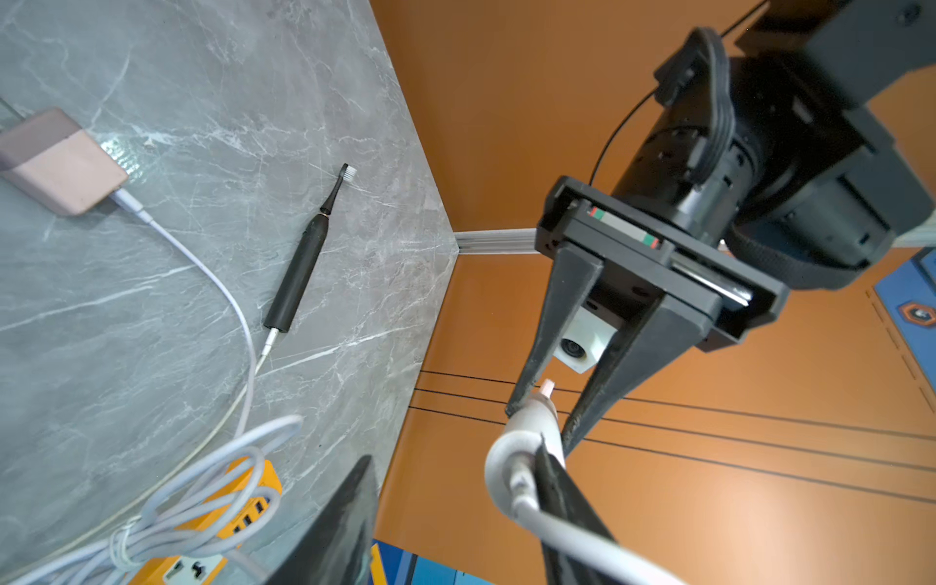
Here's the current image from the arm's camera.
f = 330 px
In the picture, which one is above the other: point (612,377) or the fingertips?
point (612,377)

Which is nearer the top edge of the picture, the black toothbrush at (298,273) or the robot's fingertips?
the black toothbrush at (298,273)

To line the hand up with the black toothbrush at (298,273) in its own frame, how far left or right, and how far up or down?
left by 7.0in, down by 2.4in

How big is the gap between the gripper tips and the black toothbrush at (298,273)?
approximately 12.7in

